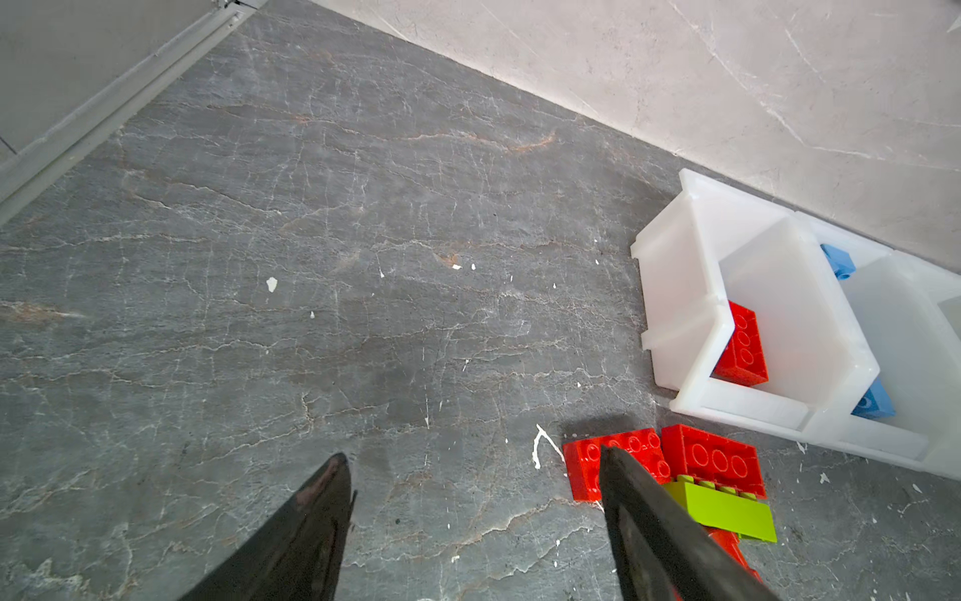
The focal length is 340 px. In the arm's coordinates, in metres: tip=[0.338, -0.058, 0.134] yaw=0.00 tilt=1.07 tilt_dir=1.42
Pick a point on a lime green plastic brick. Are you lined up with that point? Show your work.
Lime green plastic brick: at (718, 510)
Where the gripper would land, going straight down: (419, 502)
Error right in the image ≈ 0.180 m
Error up in the image ≈ -0.004 m
Image right, in the arm's axes = (cos(yaw), sin(yaw)) = (cos(0.00), sin(0.00)) = (1.000, 0.000)
Image up, in the arm's axes = (-sin(yaw), cos(yaw)) = (0.000, 1.000)
Move = error right × image right + error up × image up = 0.180 × (1.000, 0.000) + (-0.004) × (0.000, 1.000) = (0.180, -0.004) m
Target = tip + move = (0.338, -0.058) + (0.180, -0.004) = (0.518, -0.062) m
Length of the move = √(0.180² + (-0.004)²) = 0.180 m
Lined up (within 0.02 m)? 0.180 ≥ 0.02, so no
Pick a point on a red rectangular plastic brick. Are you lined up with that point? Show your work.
Red rectangular plastic brick: at (702, 456)
Where the gripper would land, going straight down: (419, 502)
Error right in the image ≈ 0.190 m
Error up in the image ≈ 0.026 m
Image right, in the arm's axes = (cos(yaw), sin(yaw)) = (cos(0.00), sin(0.00)) = (1.000, 0.000)
Image up, in the arm's axes = (-sin(yaw), cos(yaw)) = (0.000, 1.000)
Move = error right × image right + error up × image up = 0.190 × (1.000, 0.000) + 0.026 × (0.000, 1.000) = (0.190, 0.026) m
Target = tip + move = (0.338, -0.058) + (0.190, 0.026) = (0.528, -0.032) m
Length of the move = √(0.190² + 0.026²) = 0.192 m
Lined up (within 0.02 m)? 0.192 ≥ 0.02, so no
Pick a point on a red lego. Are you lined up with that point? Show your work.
Red lego: at (742, 368)
Where the gripper would land, going straight down: (419, 502)
Error right in the image ≈ 0.256 m
Error up in the image ≈ 0.089 m
Image right, in the arm's axes = (cos(yaw), sin(yaw)) = (cos(0.00), sin(0.00)) = (1.000, 0.000)
Image up, in the arm's axes = (-sin(yaw), cos(yaw)) = (0.000, 1.000)
Move = error right × image right + error up × image up = 0.256 × (1.000, 0.000) + 0.089 × (0.000, 1.000) = (0.256, 0.089) m
Target = tip + move = (0.338, -0.058) + (0.256, 0.089) = (0.594, 0.031) m
Length of the move = √(0.256² + 0.089²) = 0.271 m
Lined up (within 0.02 m)? 0.271 ≥ 0.02, so no
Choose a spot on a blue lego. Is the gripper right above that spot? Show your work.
Blue lego: at (839, 255)
Where the gripper would land, going straight down: (419, 502)
Error right in the image ≈ 0.367 m
Error up in the image ≈ 0.185 m
Image right, in the arm's axes = (cos(yaw), sin(yaw)) = (cos(0.00), sin(0.00)) = (1.000, 0.000)
Image up, in the arm's axes = (-sin(yaw), cos(yaw)) = (0.000, 1.000)
Move = error right × image right + error up × image up = 0.367 × (1.000, 0.000) + 0.185 × (0.000, 1.000) = (0.367, 0.185) m
Target = tip + move = (0.338, -0.058) + (0.367, 0.185) = (0.705, 0.127) m
Length of the move = √(0.367² + 0.185²) = 0.411 m
Lined up (within 0.02 m)? 0.411 ≥ 0.02, so no
